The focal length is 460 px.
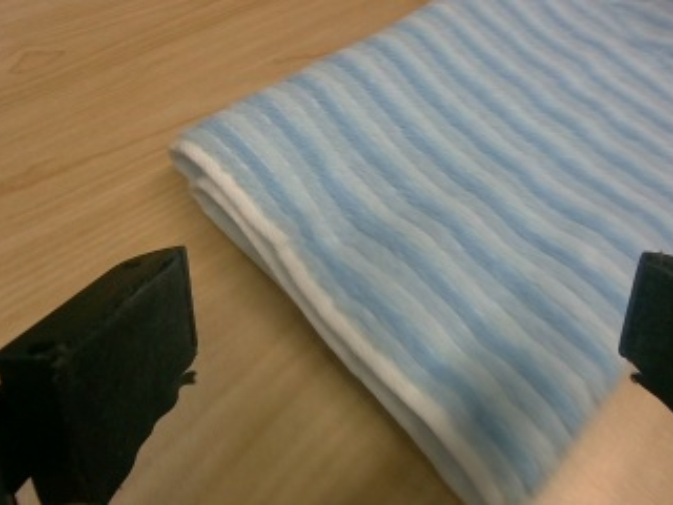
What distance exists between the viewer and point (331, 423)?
127 mm

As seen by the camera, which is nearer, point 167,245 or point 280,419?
point 280,419

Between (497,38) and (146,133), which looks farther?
(497,38)

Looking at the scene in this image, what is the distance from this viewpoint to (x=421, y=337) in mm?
131

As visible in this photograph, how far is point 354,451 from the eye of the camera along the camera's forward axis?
0.124 metres

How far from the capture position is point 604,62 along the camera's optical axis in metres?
0.218

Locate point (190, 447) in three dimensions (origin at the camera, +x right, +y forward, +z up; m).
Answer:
(-0.038, 0.122, -0.051)

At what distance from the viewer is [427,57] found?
0.659ft

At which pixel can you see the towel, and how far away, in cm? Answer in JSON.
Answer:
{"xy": [507, 211], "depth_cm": 16.2}

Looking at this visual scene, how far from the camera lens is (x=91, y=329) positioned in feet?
0.207

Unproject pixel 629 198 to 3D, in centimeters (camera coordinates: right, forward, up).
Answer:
(12.0, 17.8, 2.2)

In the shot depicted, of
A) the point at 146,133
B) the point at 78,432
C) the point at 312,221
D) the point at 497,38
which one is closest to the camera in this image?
the point at 78,432

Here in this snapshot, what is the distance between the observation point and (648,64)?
0.725ft

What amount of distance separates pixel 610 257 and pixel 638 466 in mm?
69

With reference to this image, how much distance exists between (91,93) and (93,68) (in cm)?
1.6

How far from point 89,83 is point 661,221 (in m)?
0.238

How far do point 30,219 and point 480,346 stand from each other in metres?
0.150

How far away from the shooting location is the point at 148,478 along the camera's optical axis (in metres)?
0.117
